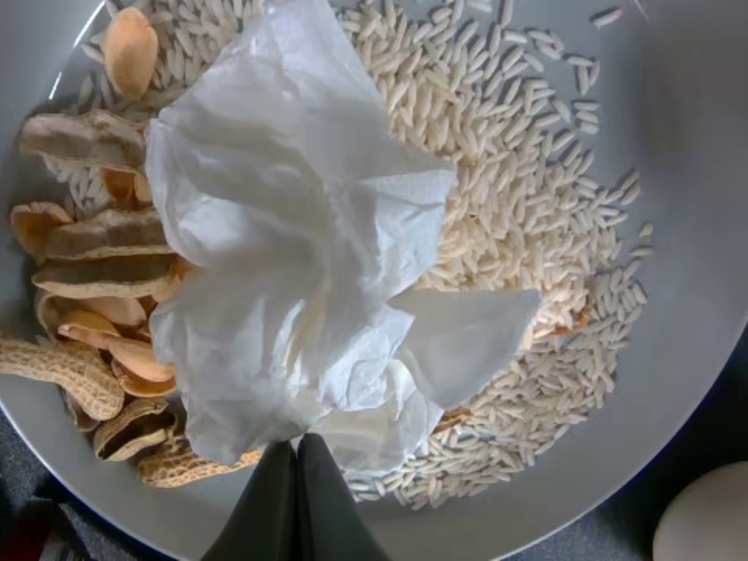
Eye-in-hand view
Q: How far does the hand need to go straight ahead to be even with the white bowl at (691, 88)?
A: 55 millimeters
B: 182 millimeters
C: 100 millimeters
A: A: 55 millimeters
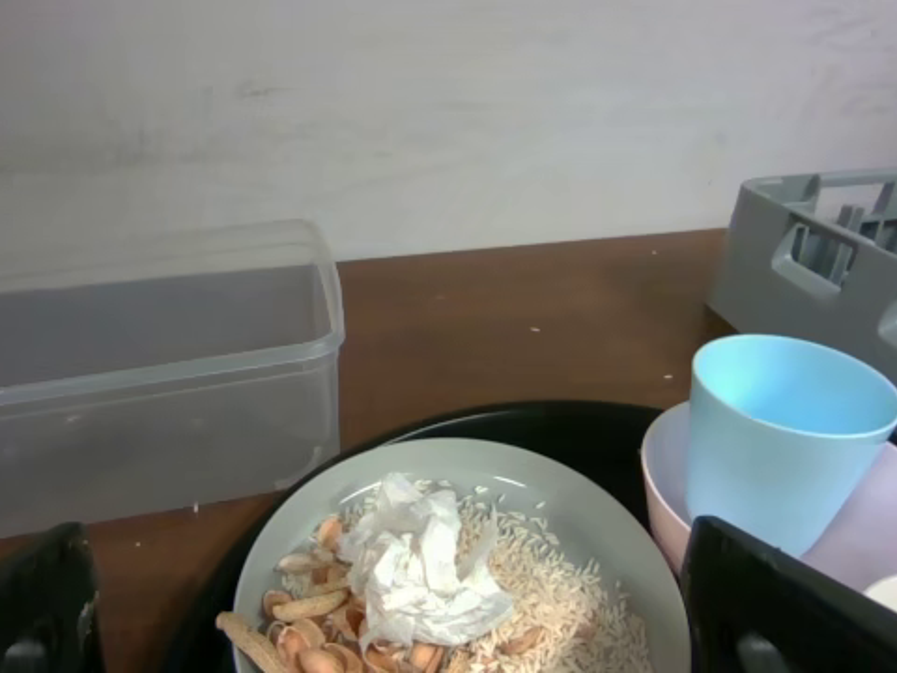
Q: How far does the hand need to go straight ahead to be even with the light blue cup at (797, 410)?
A: 257 millimeters
B: 163 millimeters
A: B: 163 millimeters
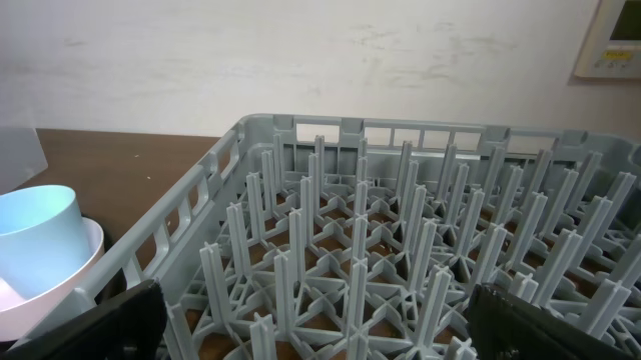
Q: How far does the hand need to go straight ahead to be even with the white bowl at (23, 313)?
A: 212 millimeters
B: 50 millimeters
C: 103 millimeters
D: 437 millimeters
A: C: 103 millimeters
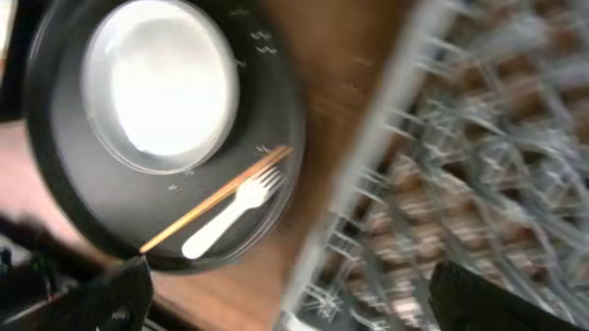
Q: How far does the hand need to go straight ahead to be even with the round black tray at (121, 203)?
A: 258 millimeters
B: 892 millimeters
C: 479 millimeters
D: 1660 millimeters
A: A: 258 millimeters
